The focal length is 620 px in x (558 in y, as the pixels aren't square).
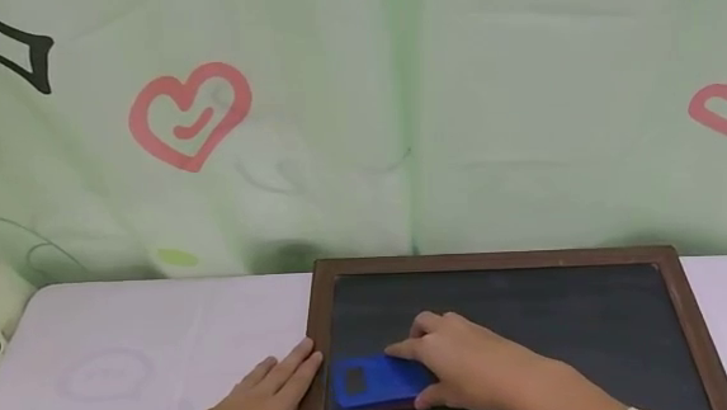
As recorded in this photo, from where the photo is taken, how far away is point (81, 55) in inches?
19.03

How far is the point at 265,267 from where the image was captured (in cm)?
77.3

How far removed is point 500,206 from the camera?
626 mm

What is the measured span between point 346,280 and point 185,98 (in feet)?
0.879

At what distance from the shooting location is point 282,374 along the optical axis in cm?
57.7

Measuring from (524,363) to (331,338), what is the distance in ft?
0.744

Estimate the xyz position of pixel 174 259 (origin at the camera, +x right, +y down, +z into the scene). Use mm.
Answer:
(-200, 65, 674)

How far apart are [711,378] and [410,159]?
357mm

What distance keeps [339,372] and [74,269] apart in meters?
0.413

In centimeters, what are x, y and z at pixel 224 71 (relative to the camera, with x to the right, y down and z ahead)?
(-12.3, -13.1, 56.3)

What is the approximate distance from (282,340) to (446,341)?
210 millimetres

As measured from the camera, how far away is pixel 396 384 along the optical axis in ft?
1.823

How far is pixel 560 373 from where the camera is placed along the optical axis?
44.4 centimetres

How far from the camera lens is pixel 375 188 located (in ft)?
2.057

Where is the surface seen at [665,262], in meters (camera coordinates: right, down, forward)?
(0.327, 0.069, 0.648)

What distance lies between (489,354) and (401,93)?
25.0 cm

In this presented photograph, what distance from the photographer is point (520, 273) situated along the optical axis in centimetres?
67.5

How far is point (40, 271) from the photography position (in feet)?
2.620
